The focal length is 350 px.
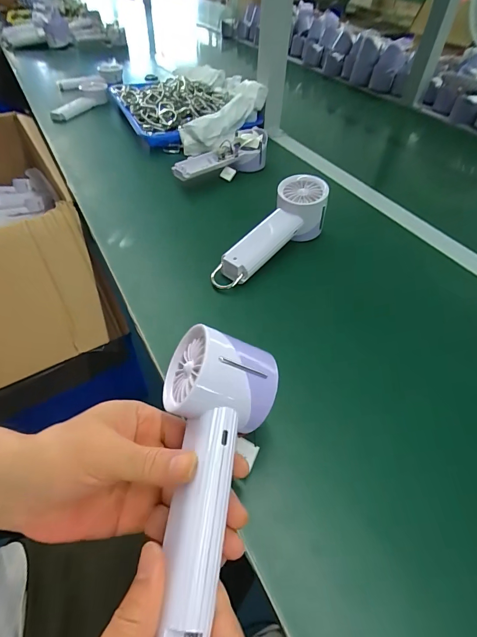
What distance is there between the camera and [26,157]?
89.3 cm

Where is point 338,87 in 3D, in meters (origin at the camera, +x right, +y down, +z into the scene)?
(0.289, -0.669, 1.010)

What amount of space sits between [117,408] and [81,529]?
0.08 m

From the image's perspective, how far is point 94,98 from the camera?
82.3cm

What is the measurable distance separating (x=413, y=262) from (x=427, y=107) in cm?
62.6

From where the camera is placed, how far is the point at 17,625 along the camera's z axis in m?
0.31

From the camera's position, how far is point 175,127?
69.7 centimetres

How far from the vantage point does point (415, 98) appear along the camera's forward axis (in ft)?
2.79

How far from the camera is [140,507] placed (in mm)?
234

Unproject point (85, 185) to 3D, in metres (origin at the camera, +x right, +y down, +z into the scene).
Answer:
(-0.373, -0.325, 0.850)

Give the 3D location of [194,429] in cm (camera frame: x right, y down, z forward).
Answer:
(-2.9, 7.2, 22.8)

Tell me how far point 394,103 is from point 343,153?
234 millimetres

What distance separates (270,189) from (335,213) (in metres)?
0.19

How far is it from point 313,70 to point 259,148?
2.563ft

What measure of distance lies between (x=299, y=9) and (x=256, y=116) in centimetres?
83.0

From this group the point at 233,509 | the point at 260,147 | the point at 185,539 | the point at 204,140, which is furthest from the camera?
the point at 204,140

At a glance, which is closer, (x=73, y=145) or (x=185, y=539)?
(x=185, y=539)

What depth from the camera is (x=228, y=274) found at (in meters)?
0.41

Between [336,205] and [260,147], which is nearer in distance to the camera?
[336,205]

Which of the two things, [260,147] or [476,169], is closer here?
[260,147]

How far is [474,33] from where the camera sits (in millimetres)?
1083

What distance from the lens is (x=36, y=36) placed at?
121.1 centimetres

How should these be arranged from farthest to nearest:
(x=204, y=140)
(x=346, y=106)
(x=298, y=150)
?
(x=346, y=106) > (x=298, y=150) > (x=204, y=140)
